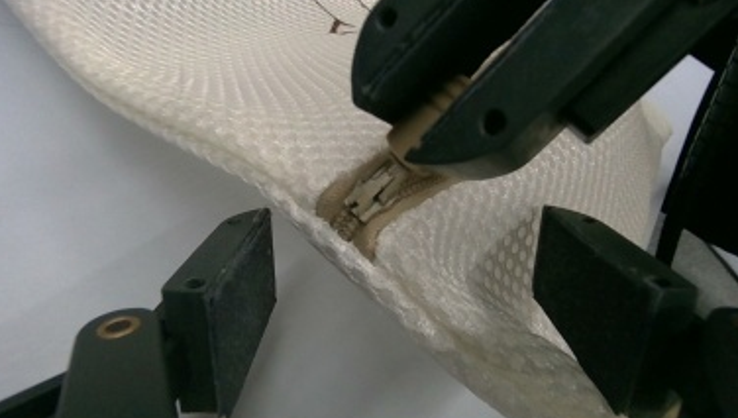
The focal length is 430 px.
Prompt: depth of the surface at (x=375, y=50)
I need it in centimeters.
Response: 6.6 cm

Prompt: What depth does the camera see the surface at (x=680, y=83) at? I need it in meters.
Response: 0.361 m

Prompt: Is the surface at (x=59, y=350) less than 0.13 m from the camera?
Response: yes

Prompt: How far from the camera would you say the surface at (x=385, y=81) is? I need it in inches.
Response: 2.7 in

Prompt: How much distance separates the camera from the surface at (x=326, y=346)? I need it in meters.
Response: 0.118 m

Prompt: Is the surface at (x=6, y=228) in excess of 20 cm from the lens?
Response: no

